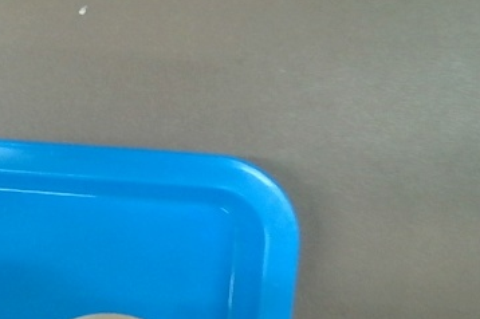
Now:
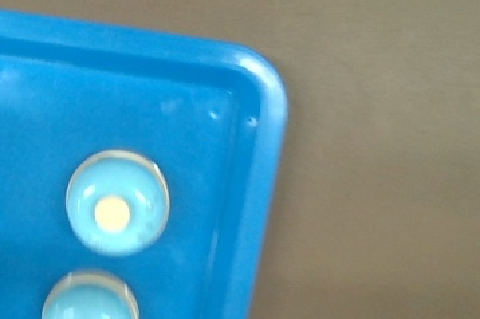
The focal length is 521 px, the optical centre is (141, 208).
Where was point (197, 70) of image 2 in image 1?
[179, 189]
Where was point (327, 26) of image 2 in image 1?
[343, 117]
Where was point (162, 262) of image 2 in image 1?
out of view
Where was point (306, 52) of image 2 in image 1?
[318, 152]
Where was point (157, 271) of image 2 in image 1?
out of view
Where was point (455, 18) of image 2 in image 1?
out of view
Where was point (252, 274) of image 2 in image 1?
out of view
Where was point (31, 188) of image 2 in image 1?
out of view
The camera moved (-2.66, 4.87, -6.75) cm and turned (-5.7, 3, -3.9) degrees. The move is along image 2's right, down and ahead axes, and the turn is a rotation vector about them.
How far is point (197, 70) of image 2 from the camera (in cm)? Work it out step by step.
Same point in image 1: (179, 189)
Lens distortion: small
Without the rotation = (179, 189) rotated by (5.7, -3, 3.9) degrees = (155, 139)
Parallax in y = 139 - 70 = 69 px
Pixels from centre = 139 - 208 = -69 px
Depth = (focal length · move down - pixels from centre · move ahead) / parallax = (521 · 4.87 - (-69) · (-6.75)) / 69 = (2537.27 - 465.75) / 69 = 2071.52 / 69 = 30.0 cm
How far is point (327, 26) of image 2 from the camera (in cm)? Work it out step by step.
Same point in image 1: (343, 117)
Lens distortion: small
Without the rotation = (343, 117) rotated by (5.7, -3, 3.9) degrees = (324, 78)
Parallax in y = 78 - 26 = 52 px
Pixels from centre = 78 - 208 = -130 px
Depth = (focal length · move down - pixels from centre · move ahead) / parallax = (521 · 4.87 - (-130) · (-6.75)) / 52 = (2537.27 - 877.5) / 52 = 1659.77 / 52 = 31.9 cm
